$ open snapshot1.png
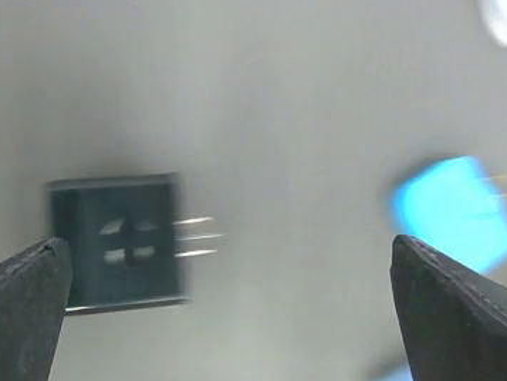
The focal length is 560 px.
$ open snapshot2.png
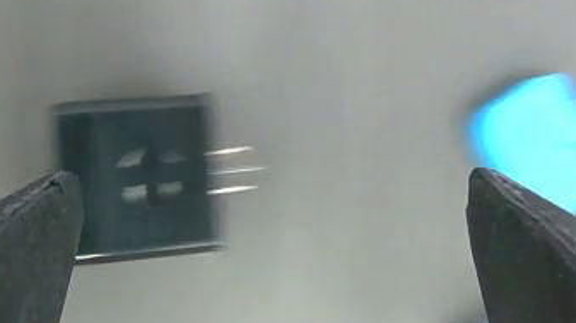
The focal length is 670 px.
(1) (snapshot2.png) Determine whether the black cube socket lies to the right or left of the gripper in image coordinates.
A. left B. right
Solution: A. left
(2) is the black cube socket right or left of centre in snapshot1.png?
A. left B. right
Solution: A. left
